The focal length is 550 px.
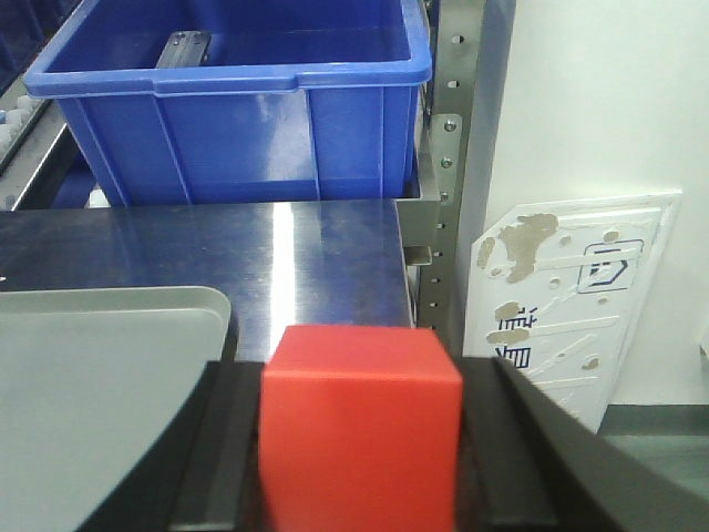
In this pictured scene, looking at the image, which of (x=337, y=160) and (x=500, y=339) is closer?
(x=337, y=160)

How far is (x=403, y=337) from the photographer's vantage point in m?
0.106

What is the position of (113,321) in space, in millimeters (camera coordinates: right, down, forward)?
(-186, 58, 424)

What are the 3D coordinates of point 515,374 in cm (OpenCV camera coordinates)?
(2.9, 2.3, 9.9)

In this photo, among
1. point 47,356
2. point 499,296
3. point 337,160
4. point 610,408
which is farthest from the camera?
point 610,408

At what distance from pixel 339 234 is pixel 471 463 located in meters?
0.434

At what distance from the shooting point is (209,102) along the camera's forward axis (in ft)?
1.603

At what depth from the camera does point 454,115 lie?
26.32 inches

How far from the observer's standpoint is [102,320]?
0.426 meters

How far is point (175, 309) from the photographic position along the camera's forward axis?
1.418 feet

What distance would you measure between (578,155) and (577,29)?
180 millimetres

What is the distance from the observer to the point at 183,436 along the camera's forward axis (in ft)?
0.274

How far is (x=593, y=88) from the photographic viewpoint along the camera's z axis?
28.91 inches

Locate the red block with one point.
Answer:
(360, 405)

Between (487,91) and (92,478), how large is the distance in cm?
66.2

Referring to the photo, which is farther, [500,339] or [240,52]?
[500,339]

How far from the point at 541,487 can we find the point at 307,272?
1.318 feet

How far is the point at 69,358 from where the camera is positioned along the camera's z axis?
40.1cm
